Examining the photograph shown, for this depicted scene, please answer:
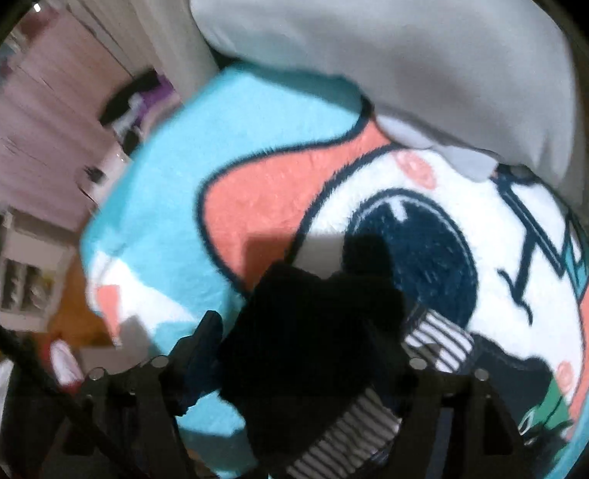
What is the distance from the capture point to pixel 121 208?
185 mm

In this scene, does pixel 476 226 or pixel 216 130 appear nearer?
pixel 476 226

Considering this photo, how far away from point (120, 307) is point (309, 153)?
0.666 ft

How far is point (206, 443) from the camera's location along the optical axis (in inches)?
4.64

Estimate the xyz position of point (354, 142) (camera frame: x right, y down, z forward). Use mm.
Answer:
(43, -70, 157)

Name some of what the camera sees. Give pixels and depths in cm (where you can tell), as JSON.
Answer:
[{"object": "white shelf", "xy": [25, 268]}, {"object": "grey-white pillow", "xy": [405, 57]}, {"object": "blanket", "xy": [221, 149], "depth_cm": 17.3}, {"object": "pants", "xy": [309, 349], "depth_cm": 12.2}, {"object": "striped band", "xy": [352, 441]}]

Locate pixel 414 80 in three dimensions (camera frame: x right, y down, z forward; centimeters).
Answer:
(7.0, -9.3, 10.1)

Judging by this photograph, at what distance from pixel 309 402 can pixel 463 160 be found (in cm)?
18.7

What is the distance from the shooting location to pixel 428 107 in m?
0.116

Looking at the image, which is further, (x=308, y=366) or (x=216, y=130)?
(x=216, y=130)

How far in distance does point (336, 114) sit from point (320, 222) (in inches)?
3.64

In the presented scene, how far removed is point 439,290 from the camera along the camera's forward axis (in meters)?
0.119

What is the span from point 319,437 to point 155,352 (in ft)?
0.439

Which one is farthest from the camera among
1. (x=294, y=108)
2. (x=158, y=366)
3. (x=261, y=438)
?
(x=294, y=108)

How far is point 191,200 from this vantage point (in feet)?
0.539

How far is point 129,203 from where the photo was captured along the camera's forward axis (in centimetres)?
18.3

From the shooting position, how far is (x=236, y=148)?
0.170m

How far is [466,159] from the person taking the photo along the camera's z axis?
0.127 m
